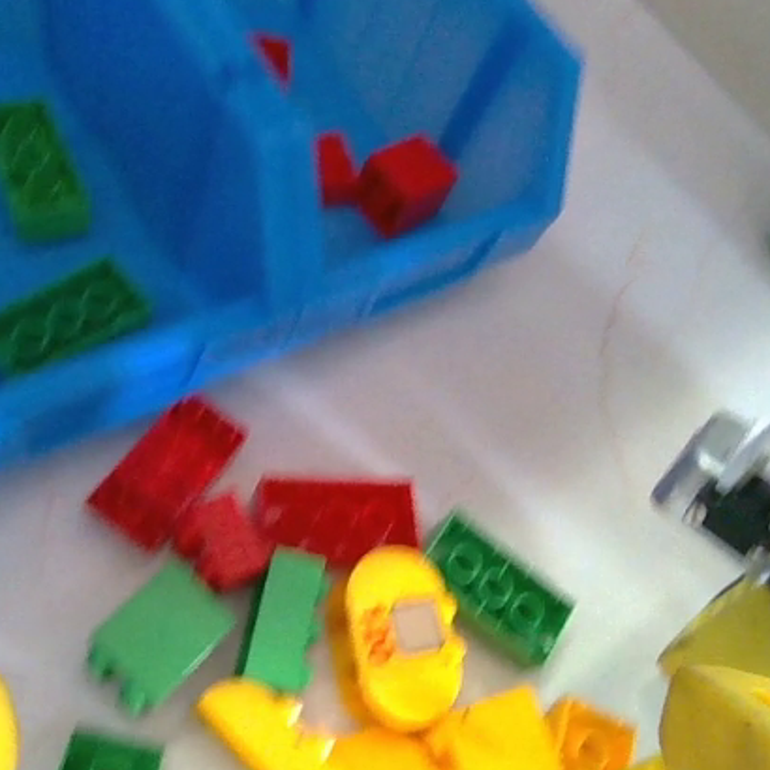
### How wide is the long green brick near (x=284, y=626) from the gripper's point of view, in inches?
1.0

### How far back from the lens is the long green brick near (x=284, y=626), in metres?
0.258

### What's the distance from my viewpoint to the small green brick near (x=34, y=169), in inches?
12.5

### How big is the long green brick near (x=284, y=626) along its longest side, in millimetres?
48

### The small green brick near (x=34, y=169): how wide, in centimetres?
3.1

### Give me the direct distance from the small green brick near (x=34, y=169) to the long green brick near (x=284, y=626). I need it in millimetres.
221

